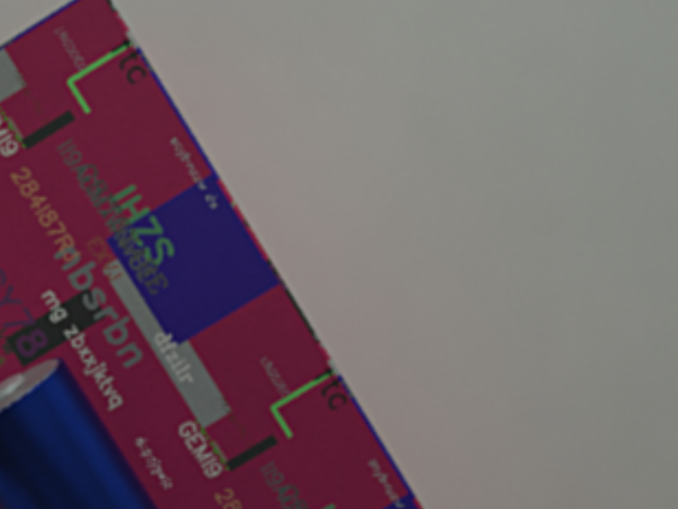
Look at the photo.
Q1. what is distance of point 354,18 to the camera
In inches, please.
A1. around 8.3 in

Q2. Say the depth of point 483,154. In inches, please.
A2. around 8.7 in

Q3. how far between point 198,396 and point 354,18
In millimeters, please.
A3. around 103 mm

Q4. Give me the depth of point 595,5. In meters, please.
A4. around 0.222 m

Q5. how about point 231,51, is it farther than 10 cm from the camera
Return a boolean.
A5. true

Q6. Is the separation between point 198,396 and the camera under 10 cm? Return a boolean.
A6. false

